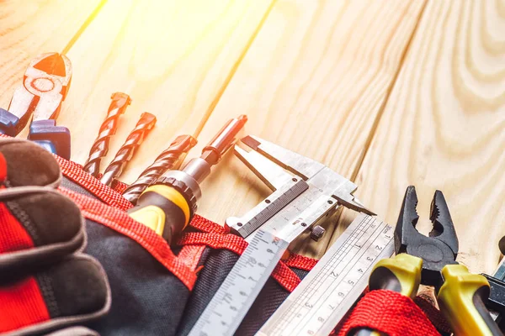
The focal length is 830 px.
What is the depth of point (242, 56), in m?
0.558
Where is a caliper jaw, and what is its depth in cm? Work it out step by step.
Position in the image: (289, 190)
Endpoints: (237, 156), (372, 213)
Span in pixels = √((372 - 237)² + (213 - 156)²) = 147 px
True span ≈ 8.4 cm
Distance = focal length · true span / span in pixels = 830 · 8.4 / 147 = 47.4 cm
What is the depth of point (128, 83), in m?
0.529
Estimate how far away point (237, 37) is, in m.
0.568
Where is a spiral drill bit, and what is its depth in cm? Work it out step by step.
Position in the image: (106, 133)
Endpoints: (89, 173), (123, 93)
Span in pixels = √((123 - 89)² + (173 - 93)²) = 87 px
True span ≈ 5.1 cm
Distance = focal length · true span / span in pixels = 830 · 5.1 / 87 = 48.7 cm
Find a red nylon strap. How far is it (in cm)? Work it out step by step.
Position in the image: (133, 233)
Endpoints: (61, 188), (195, 277)
Span in pixels = √((195 - 61)² + (277 - 188)²) = 161 px
True span ≈ 7.8 cm
Distance = focal length · true span / span in pixels = 830 · 7.8 / 161 = 40.2 cm
